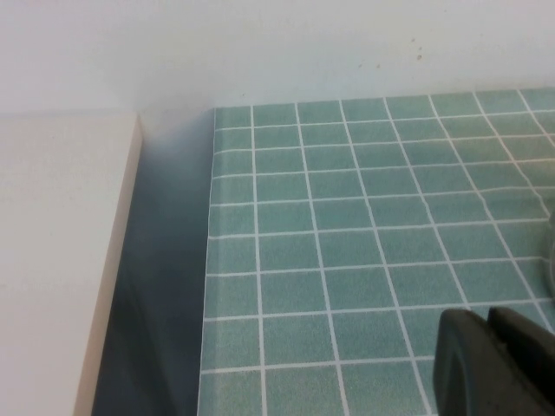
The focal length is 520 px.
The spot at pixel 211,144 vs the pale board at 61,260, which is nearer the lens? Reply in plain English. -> Going with the pale board at 61,260.
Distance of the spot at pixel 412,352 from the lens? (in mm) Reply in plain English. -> I'd estimate 360 mm.
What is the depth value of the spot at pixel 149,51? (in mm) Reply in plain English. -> It's about 564 mm away.
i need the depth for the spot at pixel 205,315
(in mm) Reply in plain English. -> Approximately 390 mm.
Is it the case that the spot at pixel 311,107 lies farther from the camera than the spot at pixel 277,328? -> yes
